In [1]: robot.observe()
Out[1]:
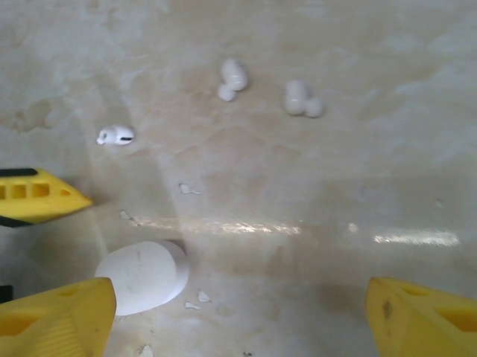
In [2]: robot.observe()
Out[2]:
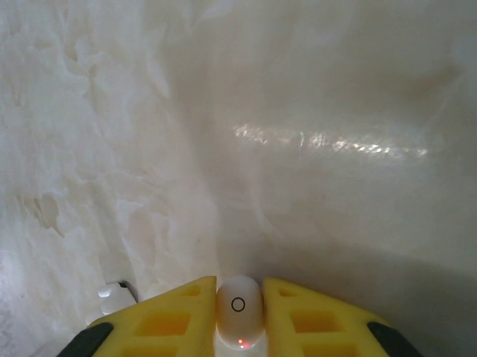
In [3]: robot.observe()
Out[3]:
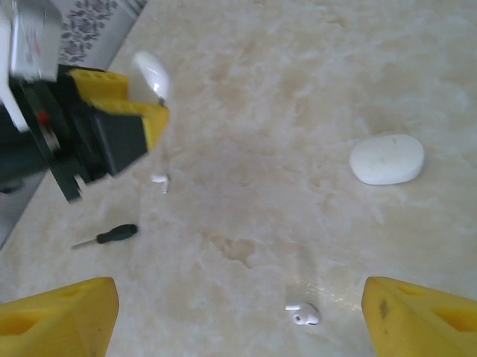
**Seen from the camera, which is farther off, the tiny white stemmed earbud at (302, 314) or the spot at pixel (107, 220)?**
spot at pixel (107, 220)

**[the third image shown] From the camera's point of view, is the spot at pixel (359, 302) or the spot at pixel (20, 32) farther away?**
spot at pixel (359, 302)

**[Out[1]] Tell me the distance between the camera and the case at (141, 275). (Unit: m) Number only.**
0.174

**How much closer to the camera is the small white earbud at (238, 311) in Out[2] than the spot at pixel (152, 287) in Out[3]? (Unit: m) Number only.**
0.274

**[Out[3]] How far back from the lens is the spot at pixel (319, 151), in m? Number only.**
0.316

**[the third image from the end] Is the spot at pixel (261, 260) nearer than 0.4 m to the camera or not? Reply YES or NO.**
YES

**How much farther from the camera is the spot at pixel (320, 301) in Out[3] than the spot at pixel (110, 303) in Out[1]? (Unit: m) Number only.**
0.168

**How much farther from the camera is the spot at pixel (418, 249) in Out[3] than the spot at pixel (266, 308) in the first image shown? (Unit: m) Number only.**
0.060

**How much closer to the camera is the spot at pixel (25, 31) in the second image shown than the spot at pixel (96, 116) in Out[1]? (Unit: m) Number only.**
0.060

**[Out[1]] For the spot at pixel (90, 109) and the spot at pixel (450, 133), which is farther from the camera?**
spot at pixel (90, 109)

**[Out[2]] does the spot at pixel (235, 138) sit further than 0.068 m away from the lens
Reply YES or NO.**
YES

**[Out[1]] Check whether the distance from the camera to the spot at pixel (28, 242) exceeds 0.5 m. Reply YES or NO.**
NO

